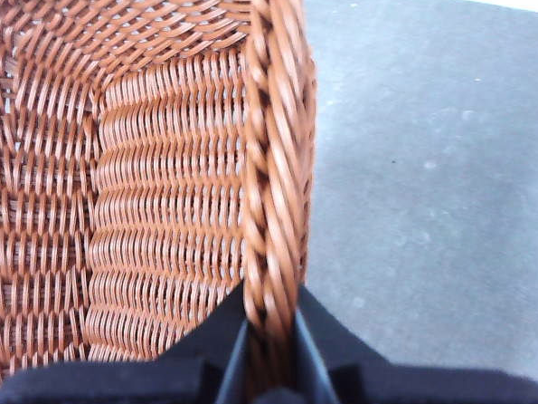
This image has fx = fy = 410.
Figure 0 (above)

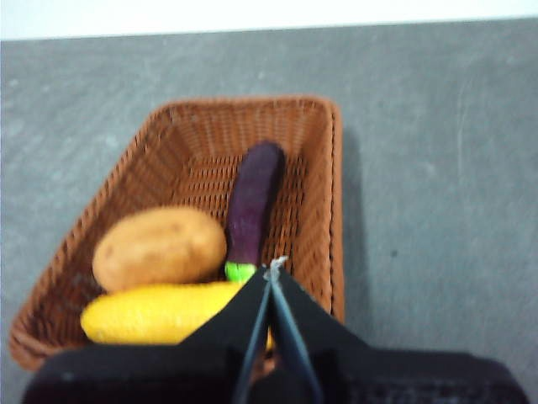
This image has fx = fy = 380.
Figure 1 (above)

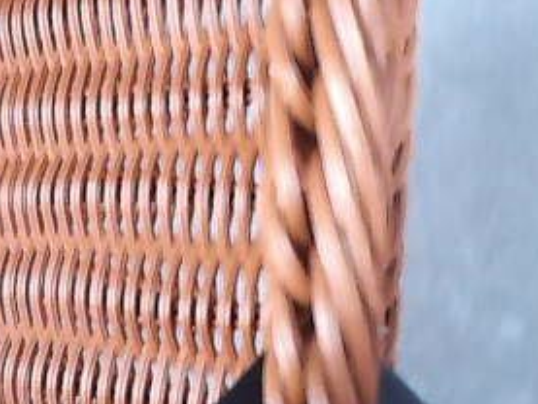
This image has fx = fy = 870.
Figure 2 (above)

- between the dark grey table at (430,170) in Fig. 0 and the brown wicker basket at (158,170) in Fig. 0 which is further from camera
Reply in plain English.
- Between the dark grey table at (430,170) in Fig. 0 and the brown wicker basket at (158,170) in Fig. 0, the greater distance from the camera belongs to the dark grey table.
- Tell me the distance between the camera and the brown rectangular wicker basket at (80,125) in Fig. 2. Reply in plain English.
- The estimated depth of the brown rectangular wicker basket at (80,125) in Fig. 2 from the camera is 21.8 centimeters.
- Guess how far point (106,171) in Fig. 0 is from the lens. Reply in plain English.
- Measured from the camera, point (106,171) in Fig. 0 is 23.5 centimeters away.
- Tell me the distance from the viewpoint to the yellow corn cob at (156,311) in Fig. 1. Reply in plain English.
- The estimated depth of the yellow corn cob at (156,311) in Fig. 1 from the camera is 23.7 centimeters.
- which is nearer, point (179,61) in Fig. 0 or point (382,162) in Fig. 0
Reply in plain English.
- Of point (179,61) in Fig. 0 and point (382,162) in Fig. 0, the camera is closer to point (179,61) in Fig. 0.
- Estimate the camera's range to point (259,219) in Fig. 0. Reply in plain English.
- The distance between the camera and point (259,219) in Fig. 0 comes out to 9.5 centimeters.
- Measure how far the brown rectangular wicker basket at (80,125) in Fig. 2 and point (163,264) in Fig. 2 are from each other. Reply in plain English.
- The actual distance between the brown rectangular wicker basket at (80,125) in Fig. 2 and point (163,264) in Fig. 2 is close to 4.5 centimeters.
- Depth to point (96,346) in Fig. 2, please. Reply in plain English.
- Relative to the camera, point (96,346) in Fig. 2 sits at a depth of 20.5 centimeters.
